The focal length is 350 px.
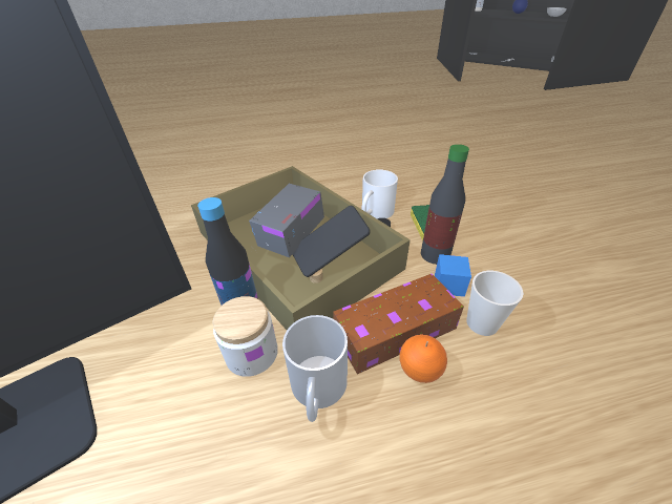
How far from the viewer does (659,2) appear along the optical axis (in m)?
1.357

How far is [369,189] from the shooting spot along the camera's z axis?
769mm

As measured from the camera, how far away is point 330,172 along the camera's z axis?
3.223ft

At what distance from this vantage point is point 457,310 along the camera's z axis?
0.537 meters

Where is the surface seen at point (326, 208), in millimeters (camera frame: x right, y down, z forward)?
(-23, -101, 806)

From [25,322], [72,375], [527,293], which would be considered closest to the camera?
[25,322]

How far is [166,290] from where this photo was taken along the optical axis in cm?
48.4

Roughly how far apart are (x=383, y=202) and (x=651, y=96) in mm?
1417

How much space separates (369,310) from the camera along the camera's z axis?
53.6 centimetres

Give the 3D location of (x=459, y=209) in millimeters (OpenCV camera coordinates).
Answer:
(217, -75, 611)

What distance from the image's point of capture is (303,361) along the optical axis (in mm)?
534

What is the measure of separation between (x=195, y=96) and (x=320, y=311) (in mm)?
1361

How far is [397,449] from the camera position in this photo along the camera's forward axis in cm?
44.2

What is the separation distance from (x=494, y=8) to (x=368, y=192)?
1730 millimetres

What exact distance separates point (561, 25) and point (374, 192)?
1.709m

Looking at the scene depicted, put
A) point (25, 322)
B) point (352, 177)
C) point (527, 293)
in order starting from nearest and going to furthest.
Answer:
point (25, 322) → point (527, 293) → point (352, 177)

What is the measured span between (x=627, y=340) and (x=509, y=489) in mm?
329

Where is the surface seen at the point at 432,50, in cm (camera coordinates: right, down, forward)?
(56.8, -118.8, 205.8)

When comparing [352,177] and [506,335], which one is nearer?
[506,335]

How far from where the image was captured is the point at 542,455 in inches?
17.09

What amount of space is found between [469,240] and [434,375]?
36.7 cm

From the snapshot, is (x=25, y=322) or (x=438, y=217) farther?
(x=438, y=217)

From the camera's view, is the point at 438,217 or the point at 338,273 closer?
the point at 438,217
